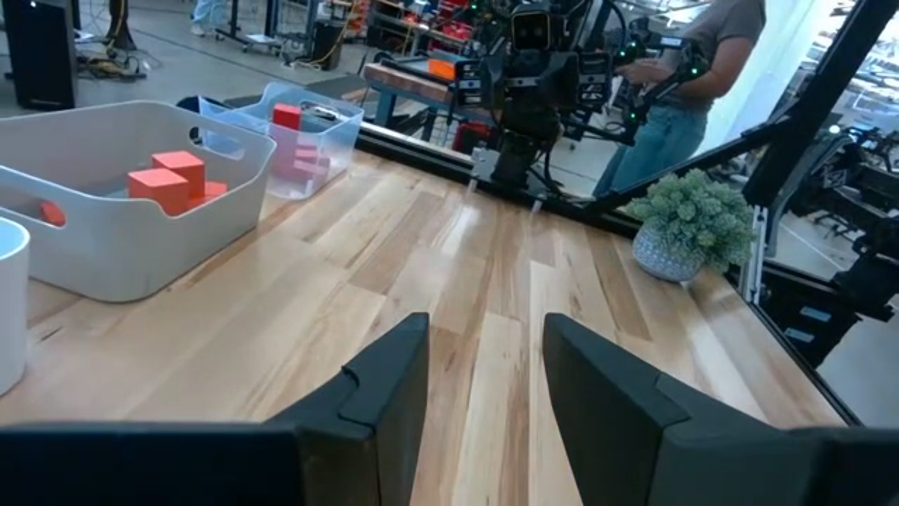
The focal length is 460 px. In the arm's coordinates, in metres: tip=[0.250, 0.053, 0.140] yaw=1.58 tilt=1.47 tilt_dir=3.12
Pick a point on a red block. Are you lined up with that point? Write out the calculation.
Red block: at (158, 184)
Going straight down, the gripper lands: below the image
Gap right in the image ≈ -0.209 m
Gap up in the image ≈ 0.226 m
Image right, in the arm's axes = (cos(yaw), sin(yaw)) = (cos(1.58), sin(1.58)) = (-0.009, 1.000)
Image up, in the arm's axes = (-sin(yaw), cos(yaw)) = (-1.000, -0.009)
Move = gap right × image right + gap up × image up = -0.209 × (-0.009, 1.000) + 0.226 × (-1.000, -0.009) = (-0.224, -0.211) m
Target = tip + move = (0.250, 0.053) + (-0.224, -0.211) = (0.026, -0.158) m
Distance to move = √((-0.224)² + (-0.211)²) = 0.308 m
Lined up (within 0.02 m)? 0.308 ≥ 0.02, so no
